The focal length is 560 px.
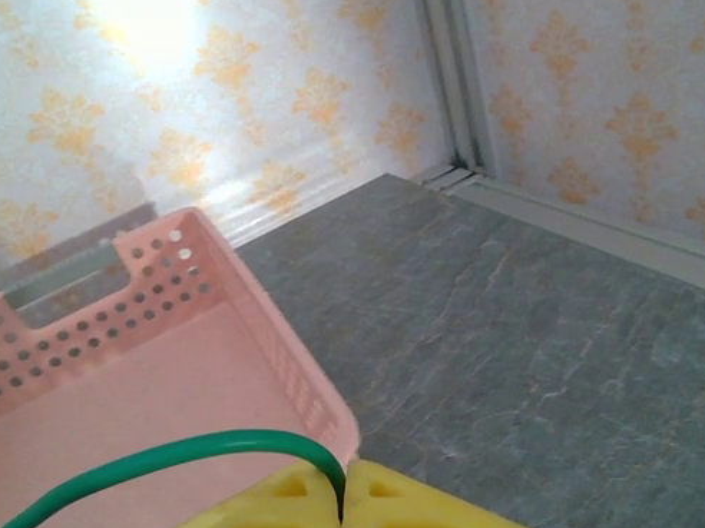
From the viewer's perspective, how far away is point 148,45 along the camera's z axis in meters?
0.450

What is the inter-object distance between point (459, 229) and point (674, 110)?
168 millimetres

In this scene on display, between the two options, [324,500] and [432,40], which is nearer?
[324,500]

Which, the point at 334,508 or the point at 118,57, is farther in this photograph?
the point at 118,57

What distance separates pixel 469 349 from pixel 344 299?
0.368ft

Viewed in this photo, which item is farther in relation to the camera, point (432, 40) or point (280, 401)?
point (432, 40)

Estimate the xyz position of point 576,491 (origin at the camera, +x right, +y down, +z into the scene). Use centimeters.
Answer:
(9.2, 9.3, 22.7)

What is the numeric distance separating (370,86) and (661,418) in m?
0.407

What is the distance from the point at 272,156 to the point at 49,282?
0.228 metres

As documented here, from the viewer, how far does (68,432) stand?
35.4 centimetres

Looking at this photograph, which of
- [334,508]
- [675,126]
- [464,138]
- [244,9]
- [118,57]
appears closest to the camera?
[334,508]

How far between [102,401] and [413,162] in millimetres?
384

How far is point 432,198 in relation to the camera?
0.504 metres

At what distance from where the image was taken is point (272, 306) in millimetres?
257

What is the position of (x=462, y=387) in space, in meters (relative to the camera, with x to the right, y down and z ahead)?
(0.058, 0.065, 0.296)

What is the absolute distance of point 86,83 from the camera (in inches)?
17.26

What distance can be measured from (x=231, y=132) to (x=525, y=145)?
0.278 m

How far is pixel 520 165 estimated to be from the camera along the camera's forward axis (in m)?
0.565

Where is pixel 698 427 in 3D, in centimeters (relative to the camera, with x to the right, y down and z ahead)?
(14.6, 6.9, 23.6)

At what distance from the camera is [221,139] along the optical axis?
19.72 inches

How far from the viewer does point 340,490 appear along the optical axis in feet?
0.261

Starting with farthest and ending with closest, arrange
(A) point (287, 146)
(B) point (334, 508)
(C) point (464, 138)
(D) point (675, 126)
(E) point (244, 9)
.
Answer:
1. (C) point (464, 138)
2. (A) point (287, 146)
3. (E) point (244, 9)
4. (D) point (675, 126)
5. (B) point (334, 508)

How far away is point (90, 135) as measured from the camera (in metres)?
0.451
